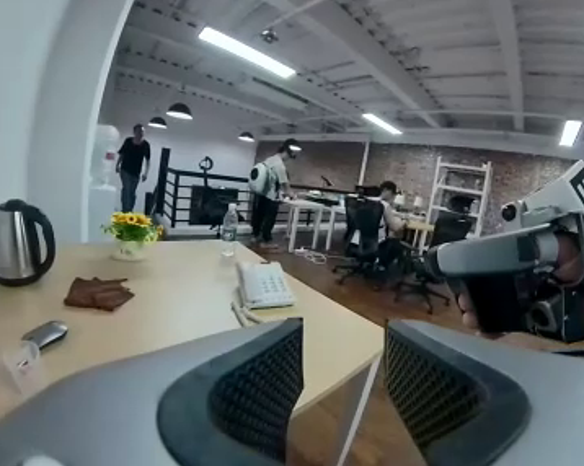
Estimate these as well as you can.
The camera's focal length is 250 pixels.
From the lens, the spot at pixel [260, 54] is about 229 cm away.
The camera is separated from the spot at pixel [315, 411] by 115 cm.
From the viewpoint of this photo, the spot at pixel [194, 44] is 281 cm away.
